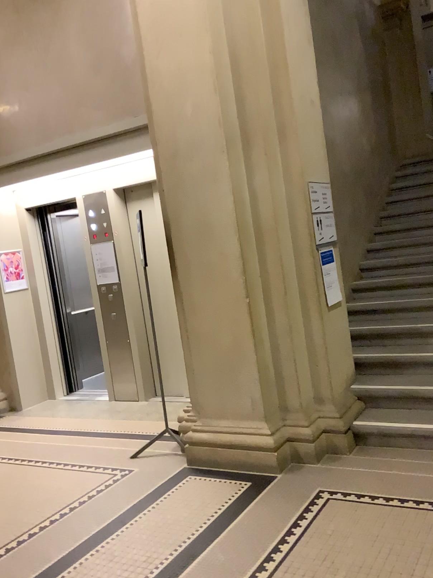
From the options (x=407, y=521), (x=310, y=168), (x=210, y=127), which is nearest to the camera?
(x=407, y=521)

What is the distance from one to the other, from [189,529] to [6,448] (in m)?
2.46

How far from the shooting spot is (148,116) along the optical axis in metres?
3.91

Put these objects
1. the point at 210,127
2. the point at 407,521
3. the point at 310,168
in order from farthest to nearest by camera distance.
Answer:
the point at 310,168 > the point at 210,127 > the point at 407,521

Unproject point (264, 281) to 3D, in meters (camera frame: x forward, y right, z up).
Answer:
(3.80, 0.32, 0.05)

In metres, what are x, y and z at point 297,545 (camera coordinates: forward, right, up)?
(2.77, 0.39, -1.23)

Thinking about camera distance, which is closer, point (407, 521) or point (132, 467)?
point (407, 521)

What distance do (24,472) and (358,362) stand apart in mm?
2708

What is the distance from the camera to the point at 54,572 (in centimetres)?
287

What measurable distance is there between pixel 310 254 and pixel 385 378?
3.99 ft

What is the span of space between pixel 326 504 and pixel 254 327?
1197mm

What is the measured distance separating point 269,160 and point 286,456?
193 cm

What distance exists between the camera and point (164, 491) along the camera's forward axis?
3616 mm

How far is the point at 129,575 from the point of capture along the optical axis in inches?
108

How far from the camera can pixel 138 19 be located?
381 cm

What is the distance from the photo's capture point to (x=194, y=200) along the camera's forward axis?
379 centimetres

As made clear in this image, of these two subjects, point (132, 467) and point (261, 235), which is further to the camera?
point (132, 467)

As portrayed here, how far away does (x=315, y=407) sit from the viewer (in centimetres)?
391

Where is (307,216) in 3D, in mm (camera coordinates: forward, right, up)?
(3829, 614, 485)

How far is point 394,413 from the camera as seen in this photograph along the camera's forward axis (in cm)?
398

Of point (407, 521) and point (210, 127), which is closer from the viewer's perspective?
point (407, 521)

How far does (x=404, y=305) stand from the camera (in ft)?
15.7

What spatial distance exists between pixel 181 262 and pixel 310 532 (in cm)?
188
